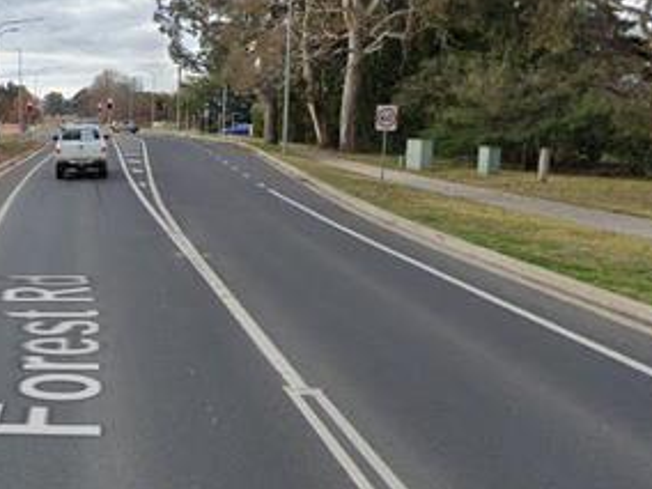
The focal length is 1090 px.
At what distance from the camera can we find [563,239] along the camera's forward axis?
19157mm

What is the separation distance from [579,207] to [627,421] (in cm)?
1933

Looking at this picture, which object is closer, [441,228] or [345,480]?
[345,480]

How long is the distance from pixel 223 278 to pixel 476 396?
5.85m

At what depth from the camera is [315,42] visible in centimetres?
5953

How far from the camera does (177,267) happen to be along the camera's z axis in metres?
14.4

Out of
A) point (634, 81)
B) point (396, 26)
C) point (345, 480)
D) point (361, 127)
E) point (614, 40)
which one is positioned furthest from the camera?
point (361, 127)

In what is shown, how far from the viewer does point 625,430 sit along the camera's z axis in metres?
7.48

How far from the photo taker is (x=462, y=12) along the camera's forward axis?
99.1ft

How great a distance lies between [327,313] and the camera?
11348 mm

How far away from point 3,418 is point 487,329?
5.45m

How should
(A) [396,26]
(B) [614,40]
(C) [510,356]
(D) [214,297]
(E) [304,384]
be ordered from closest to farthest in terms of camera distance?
(E) [304,384], (C) [510,356], (D) [214,297], (B) [614,40], (A) [396,26]

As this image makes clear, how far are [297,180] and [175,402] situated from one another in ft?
92.1

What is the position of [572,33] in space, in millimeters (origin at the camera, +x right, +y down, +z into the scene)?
(7323, -6311, 33404)

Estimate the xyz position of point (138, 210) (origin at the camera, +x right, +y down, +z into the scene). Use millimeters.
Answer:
(-3937, -726, 22635)

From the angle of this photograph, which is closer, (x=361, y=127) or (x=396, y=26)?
(x=396, y=26)

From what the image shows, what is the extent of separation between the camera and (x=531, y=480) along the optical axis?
6.26 meters

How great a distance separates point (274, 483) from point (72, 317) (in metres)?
5.19

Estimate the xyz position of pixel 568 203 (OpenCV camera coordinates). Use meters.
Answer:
(6.03, -1.03, 27.97)

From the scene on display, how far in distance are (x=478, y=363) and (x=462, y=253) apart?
842 centimetres

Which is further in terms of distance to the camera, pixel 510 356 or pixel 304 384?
pixel 510 356

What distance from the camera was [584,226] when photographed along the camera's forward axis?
71.9 feet

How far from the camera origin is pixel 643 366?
31.4 feet
